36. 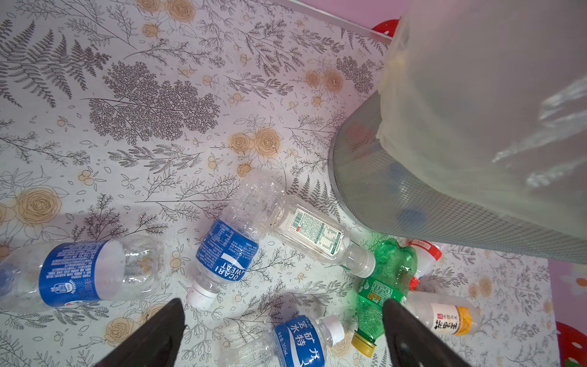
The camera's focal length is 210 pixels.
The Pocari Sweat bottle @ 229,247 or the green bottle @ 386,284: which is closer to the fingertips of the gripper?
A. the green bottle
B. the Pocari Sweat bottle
B. the Pocari Sweat bottle
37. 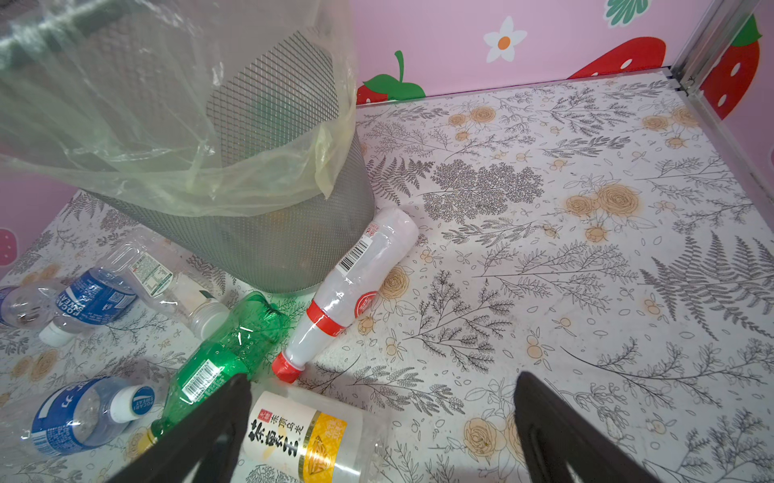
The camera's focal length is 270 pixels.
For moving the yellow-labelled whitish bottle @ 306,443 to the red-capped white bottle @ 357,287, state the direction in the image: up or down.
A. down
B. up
B. up
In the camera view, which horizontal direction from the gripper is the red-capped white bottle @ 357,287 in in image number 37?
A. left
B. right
A. left
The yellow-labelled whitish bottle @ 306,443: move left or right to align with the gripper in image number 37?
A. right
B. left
A. right
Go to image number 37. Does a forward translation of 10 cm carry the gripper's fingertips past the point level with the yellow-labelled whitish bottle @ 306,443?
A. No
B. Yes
B. Yes
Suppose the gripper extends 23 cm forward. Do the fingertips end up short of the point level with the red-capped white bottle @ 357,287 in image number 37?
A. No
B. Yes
A. No
